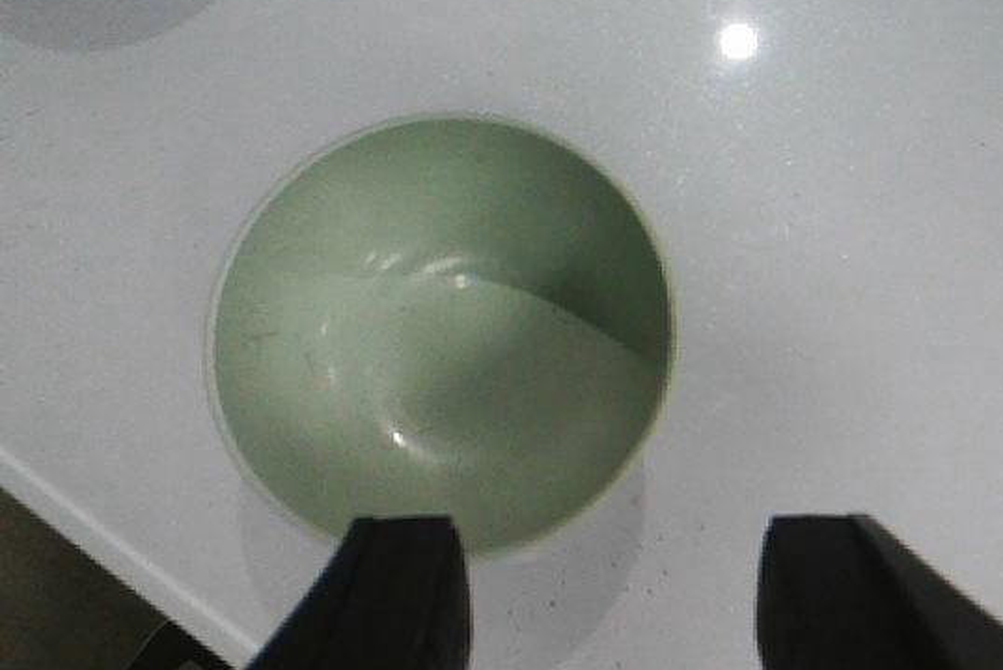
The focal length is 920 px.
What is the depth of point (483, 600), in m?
0.30
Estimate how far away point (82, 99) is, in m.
0.34
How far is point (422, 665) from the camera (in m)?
0.09
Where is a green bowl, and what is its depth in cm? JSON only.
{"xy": [440, 331], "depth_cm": 30.4}
